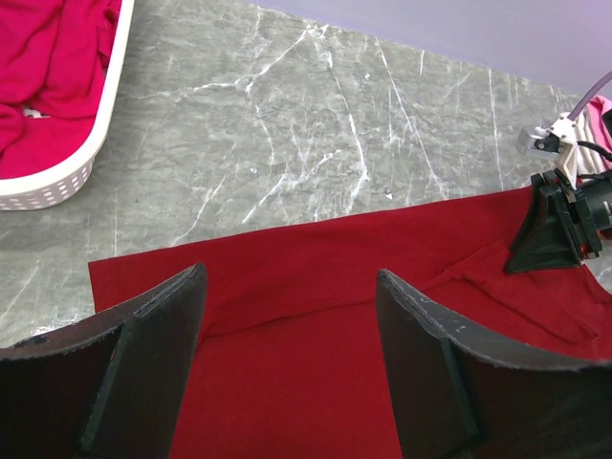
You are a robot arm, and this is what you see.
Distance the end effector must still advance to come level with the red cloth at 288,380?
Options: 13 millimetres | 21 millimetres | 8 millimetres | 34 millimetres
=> 34 millimetres
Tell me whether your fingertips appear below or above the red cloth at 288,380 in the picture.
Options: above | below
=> above
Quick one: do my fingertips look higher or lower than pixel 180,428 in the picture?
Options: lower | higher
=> higher
